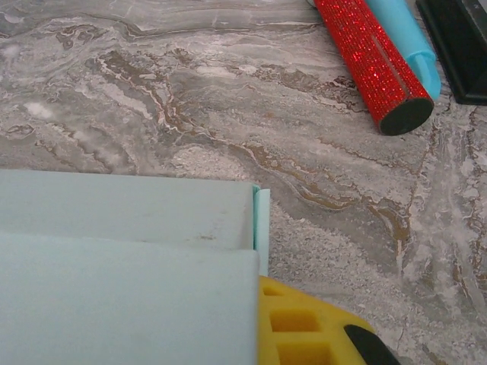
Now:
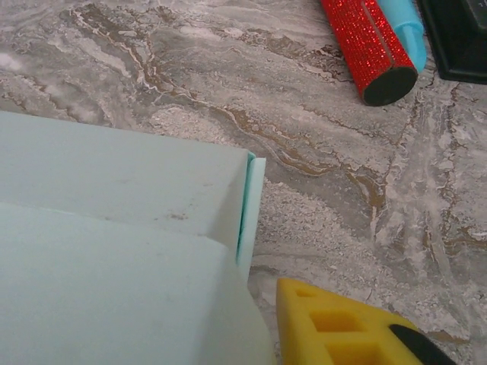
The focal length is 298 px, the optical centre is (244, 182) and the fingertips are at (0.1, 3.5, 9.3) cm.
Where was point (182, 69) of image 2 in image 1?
[200, 108]
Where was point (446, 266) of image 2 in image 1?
[480, 302]
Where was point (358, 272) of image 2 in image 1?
[387, 310]
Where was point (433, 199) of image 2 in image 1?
[460, 230]
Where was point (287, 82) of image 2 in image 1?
[303, 116]
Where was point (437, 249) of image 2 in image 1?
[469, 284]
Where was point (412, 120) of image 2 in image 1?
[432, 148]
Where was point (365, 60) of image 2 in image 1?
[380, 92]
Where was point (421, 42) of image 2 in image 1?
[434, 69]
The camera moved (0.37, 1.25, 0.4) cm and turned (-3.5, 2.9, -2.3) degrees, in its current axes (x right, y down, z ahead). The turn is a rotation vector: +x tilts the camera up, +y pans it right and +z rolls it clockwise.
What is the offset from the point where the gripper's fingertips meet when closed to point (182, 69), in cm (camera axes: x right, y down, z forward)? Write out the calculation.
In image 1: (200, 108)
Lens distortion: small
With the camera's turn undone = (200, 108) rotated by (3.5, -2.9, 2.3) degrees = (187, 86)
Shift in y = 86 − 69 = 17 px
Pixels from centre = 86 − 182 = -96 px
Depth = (focal length × move down − pixels from centre × move ahead) ÷ shift = (298 × 1.25 − (-96) × 0.4) ÷ 17 = (372.5 − (-38.4)) ÷ 17 = 410.9 ÷ 17 = 24.2 cm
Right of the camera = (x − centre x) × depth ÷ focal length = (182 − 244) × 24.2 ÷ 298 = -5.0 cm
Down from the camera = (y − centre y) × depth ÷ focal length = (69 − 182) × 24.2 ÷ 298 = -9.2 cm
From the fingertips = (right, down, depth) − fingertips = (-5.0, -9.2, 24.2) − (0.1, 3.5, 9.3) = (-5.1, -12.7, 14.9) cm
If I closed now, would that point be between the fingertips? no
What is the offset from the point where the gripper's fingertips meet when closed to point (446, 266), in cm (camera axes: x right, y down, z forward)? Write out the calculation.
In image 1: (480, 302)
Lens distortion: small
With the camera's turn undone = (480, 302) rotated by (3.5, -2.9, 2.3) degrees = (447, 286)
Shift in y = 286 − 266 = 20 px
Pixels from centre = 286 − 182 = 104 px
Depth = (focal length × move down − pixels from centre × move ahead) ÷ shift = (298 × 1.25 − 104 × 0.4) ÷ 20 = (372.5 − 41.6) ÷ 20 = 330.9 ÷ 20 = 16.5 cm
Right of the camera = (x − centre x) × depth ÷ focal length = (446 − 244) × 16.5 ÷ 298 = 11.2 cm
Down from the camera = (y − centre y) × depth ÷ focal length = (266 − 182) × 16.5 ÷ 298 = 4.7 cm
From the fingertips = (right, down, depth) − fingertips = (11.2, 4.7, 16.5) − (0.1, 3.5, 9.3) = (11.1, 1.2, 7.2) cm
If I closed now, would that point be between the fingertips? no
